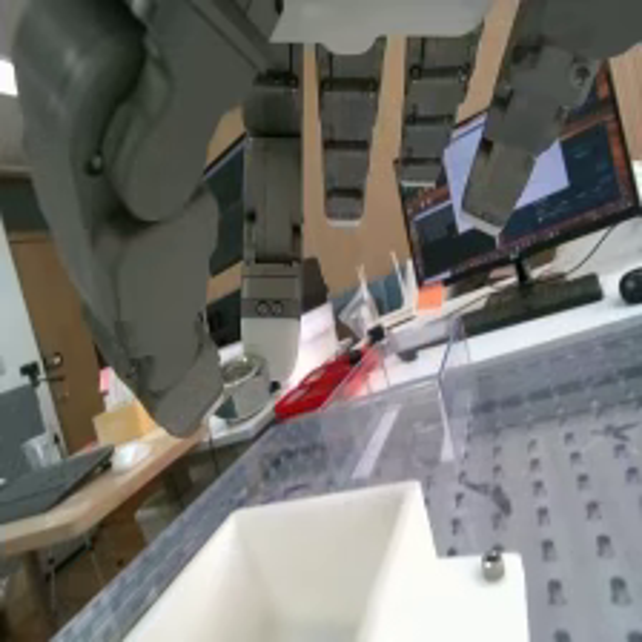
**Need depth of the spot at (448,216) from the camera.**
110.0 cm

**What's the 3D distance the spot at (222,285) to the spot at (448,216)?**
254.5 cm

**whats closer to the camera the spot at (520,468) or the spot at (365,419)**
the spot at (520,468)

**Give the depth of the spot at (21,505) relative to the camera.**
91.2 cm

**Compute the norm of the vector from the spot at (520,468) to the spot at (365,419).**
12.7 cm

**What distance separates the spot at (222,285) from the camera?**
333.4 cm

